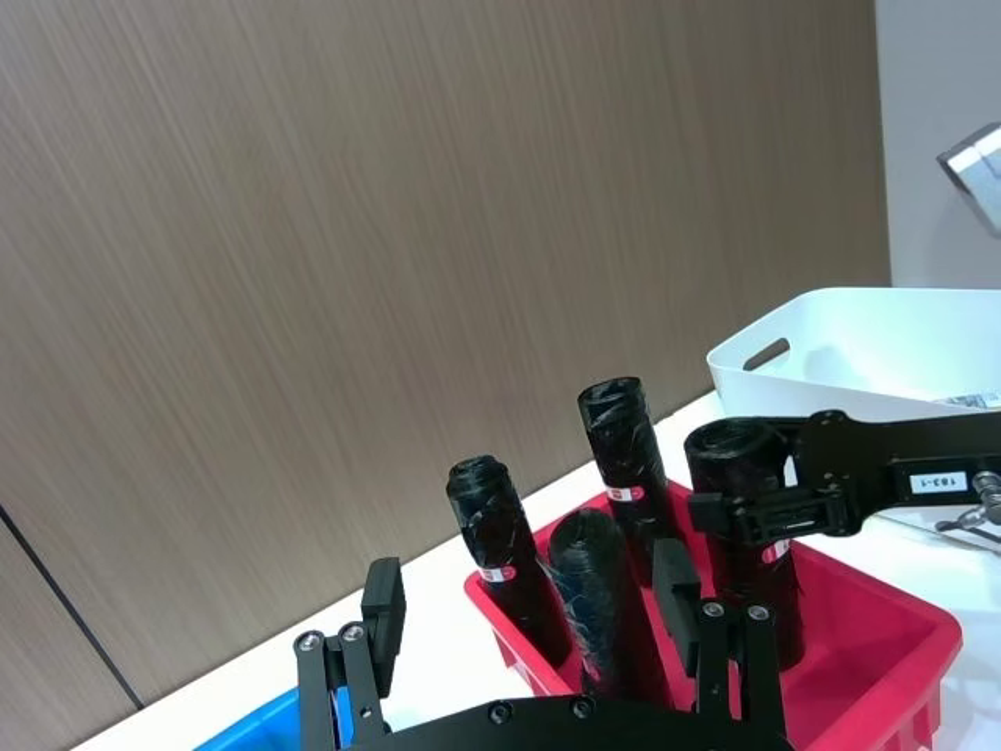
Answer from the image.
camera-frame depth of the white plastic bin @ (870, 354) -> About 61.3 cm.
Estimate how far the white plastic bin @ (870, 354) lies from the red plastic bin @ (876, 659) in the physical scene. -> About 35.7 cm.
